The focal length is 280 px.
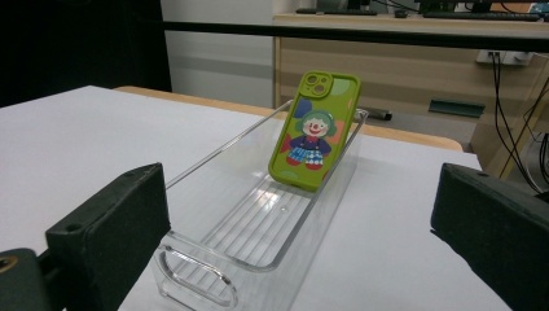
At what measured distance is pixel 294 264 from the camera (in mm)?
170

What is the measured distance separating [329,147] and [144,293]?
0.220 meters

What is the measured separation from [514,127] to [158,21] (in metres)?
1.739

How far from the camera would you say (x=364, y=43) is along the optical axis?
1.339 m

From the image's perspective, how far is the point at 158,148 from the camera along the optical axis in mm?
399

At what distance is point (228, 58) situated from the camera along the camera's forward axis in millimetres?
1655

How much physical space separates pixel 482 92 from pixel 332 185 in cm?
136.4

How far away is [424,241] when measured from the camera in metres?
0.246

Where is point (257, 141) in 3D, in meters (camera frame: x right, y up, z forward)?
(-0.018, 0.014, 0.301)

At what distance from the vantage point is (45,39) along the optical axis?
1253mm

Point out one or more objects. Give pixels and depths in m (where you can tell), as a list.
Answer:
- tray [214,275]
- phone [313,131]: 0.327 m

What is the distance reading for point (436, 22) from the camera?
1.182 m

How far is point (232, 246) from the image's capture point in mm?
238

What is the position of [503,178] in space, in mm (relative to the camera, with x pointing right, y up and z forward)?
(1118, -113, 1360)

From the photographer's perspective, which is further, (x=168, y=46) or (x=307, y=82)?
(x=168, y=46)

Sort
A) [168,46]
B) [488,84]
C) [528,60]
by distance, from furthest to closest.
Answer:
[168,46] > [488,84] > [528,60]

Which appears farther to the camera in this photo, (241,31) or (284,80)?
(284,80)

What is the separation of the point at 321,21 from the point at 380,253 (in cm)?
133.8
